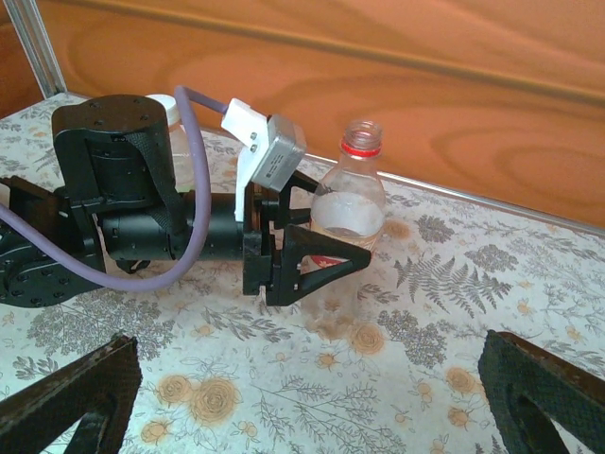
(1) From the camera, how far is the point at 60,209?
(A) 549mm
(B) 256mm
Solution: B
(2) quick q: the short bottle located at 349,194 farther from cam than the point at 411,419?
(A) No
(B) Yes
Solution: A
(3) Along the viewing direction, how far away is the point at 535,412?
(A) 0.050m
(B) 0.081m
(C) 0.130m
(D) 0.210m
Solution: B
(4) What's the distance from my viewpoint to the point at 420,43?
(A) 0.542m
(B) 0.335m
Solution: A
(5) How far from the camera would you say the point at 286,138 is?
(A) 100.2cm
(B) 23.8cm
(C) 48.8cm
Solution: B
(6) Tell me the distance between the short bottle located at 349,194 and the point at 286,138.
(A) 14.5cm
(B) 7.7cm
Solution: B
